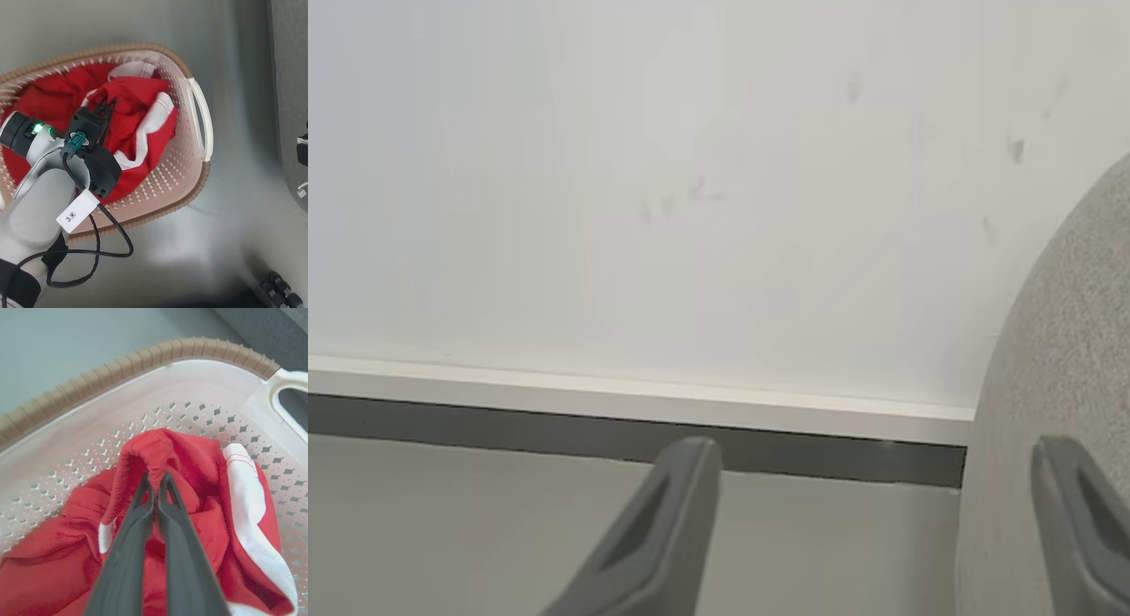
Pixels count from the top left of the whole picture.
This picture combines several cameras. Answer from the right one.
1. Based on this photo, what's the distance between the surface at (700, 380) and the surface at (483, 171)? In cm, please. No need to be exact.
17 cm.
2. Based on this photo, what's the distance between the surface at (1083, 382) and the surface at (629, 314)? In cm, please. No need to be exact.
36 cm.
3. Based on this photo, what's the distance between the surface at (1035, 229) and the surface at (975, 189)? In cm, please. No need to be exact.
4 cm.
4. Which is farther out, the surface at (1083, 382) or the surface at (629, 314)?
The surface at (629, 314).
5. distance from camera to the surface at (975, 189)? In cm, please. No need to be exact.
43 cm.
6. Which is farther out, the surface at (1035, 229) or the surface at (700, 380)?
The surface at (700, 380).
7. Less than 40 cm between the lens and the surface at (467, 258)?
No.
